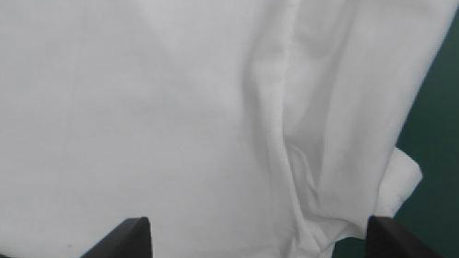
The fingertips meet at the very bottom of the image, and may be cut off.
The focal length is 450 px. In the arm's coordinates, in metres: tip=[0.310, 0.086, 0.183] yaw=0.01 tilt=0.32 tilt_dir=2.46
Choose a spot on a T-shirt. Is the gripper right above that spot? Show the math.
T-shirt: pixel (215, 84)
Where the gripper would land: (298, 174)
Offset right in the picture ≈ -0.047 m
Offset up in the picture ≈ 0.037 m
Picture right, in the arm's axes = (cos(yaw), sin(yaw)) = (cos(0.01), sin(0.01)) = (1.000, 0.010)
Picture up, in the arm's axes = (-sin(yaw), cos(yaw)) = (-0.010, 1.000)
Move = offset right × picture right + offset up × picture up = -0.047 × (1.000, 0.010) + 0.037 × (-0.010, 1.000) = (-0.047, 0.037) m
Target = tip + move = (0.310, 0.086) + (-0.047, 0.037) = (0.263, 0.123) m
Length of the move = √((-0.047)² + 0.037²) = 0.060 m
Lined up (within 0.02 m)? 0.060 ≥ 0.02, so no
